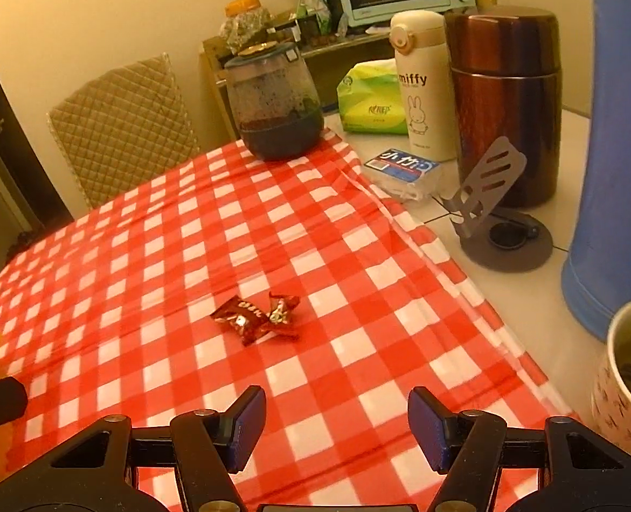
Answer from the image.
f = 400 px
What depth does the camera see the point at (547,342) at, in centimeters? about 25.5cm
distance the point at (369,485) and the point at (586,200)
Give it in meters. about 0.242m
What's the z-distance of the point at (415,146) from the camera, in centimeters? about 48.0cm
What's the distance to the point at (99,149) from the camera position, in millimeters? about 1122mm
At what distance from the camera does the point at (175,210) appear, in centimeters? about 54.9cm
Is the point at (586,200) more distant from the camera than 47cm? no
